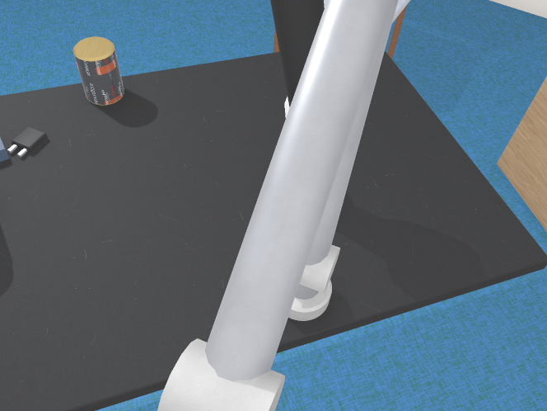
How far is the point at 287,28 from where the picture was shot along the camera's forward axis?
23.71 inches

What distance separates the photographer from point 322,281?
0.651 metres

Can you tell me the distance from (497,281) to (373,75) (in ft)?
1.652

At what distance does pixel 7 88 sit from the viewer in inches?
87.38

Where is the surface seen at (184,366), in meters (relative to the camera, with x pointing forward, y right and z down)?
(0.345, -0.061, 0.109)

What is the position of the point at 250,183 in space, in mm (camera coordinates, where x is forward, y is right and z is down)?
(894, -40, -39)

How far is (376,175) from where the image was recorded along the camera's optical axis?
923mm

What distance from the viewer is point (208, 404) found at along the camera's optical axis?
1.091 ft

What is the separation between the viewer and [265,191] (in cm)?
36.3

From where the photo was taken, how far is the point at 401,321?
5.319 feet

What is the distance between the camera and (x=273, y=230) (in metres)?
0.351

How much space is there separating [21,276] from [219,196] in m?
0.328

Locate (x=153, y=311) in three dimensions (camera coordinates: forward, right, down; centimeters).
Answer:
(73.2, -17.3, 15.3)

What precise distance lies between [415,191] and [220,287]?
0.391 m

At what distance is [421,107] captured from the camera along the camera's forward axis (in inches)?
41.35
